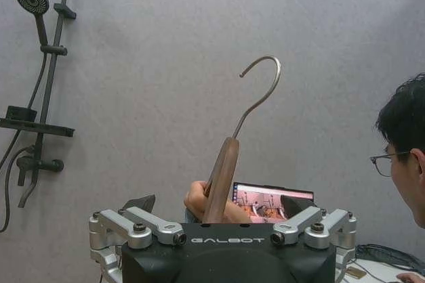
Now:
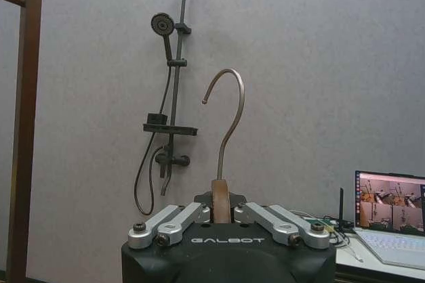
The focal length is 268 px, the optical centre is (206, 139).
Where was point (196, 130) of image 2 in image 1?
[72, 131]
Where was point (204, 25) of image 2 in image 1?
[92, 12]
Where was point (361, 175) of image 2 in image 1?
[239, 187]
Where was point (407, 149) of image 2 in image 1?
[284, 162]
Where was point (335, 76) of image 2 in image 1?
[225, 85]
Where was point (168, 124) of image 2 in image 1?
[37, 121]
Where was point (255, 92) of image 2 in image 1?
[144, 93]
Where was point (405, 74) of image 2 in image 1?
[285, 90]
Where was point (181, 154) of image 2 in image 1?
[53, 157]
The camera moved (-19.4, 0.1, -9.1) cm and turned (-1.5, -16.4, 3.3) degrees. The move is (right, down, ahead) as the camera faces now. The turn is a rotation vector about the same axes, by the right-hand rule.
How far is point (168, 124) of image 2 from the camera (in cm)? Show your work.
Same point in image 1: (37, 121)
Lens distortion: small
Without the rotation = (37, 121) rotated by (1.5, 16.4, -3.3) degrees = (129, 123)
Disparity in x = 129 - 168 = -39 px
Pixels from centre = 129 - 206 = -77 px
Depth = (focal length × move right - pixels from centre × move ahead) / disparity = (268 × (-19.4) - (-77) × (-9.1)) / (-39) = (-5199.2 - 700.7) / (-39) = -5899.9 / (-39) = 151.3 cm
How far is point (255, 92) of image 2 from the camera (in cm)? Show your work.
Same point in image 1: (144, 93)
Lens distortion: small
Without the rotation = (144, 93) rotated by (1.5, 16.4, -3.3) degrees = (219, 88)
Disparity in x = 219 - 255 = -36 px
Pixels from centre = 219 - 206 = 13 px
Depth = (focal length × move right - pixels from centre × move ahead) / disparity = (268 × (-19.4) - 13 × (-9.1)) / (-36) = (-5199.2 - (-118.3)) / (-36) = -5080.9 / (-36) = 141.1 cm
